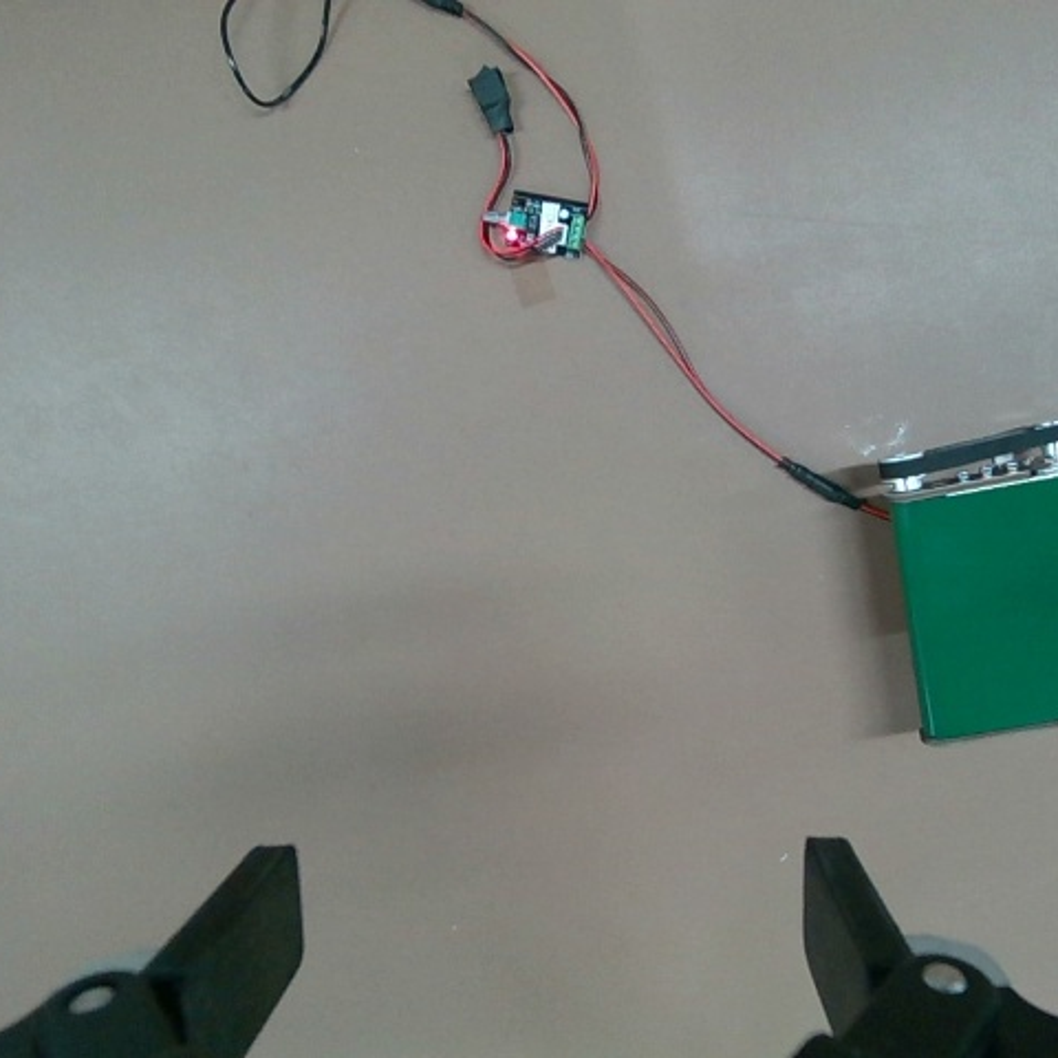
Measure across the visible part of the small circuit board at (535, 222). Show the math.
Real span: about 4.9 cm
Endpoints: (507, 217), (583, 232)
Span in the image = sqrt((583 - 507)^2 + (232 - 217)^2) = 77 px
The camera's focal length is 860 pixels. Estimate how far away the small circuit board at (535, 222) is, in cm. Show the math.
Depth = focal length * real span / span in the image = 860 * 4.9 / 77 = 54.7 cm
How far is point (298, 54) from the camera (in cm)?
54.1
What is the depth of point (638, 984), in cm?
63.3
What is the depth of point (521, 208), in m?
0.540
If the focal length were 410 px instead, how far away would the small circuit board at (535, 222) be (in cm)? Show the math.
Depth = focal length * real span / span in the image = 410 * 4.9 / 77 = 26.1 cm
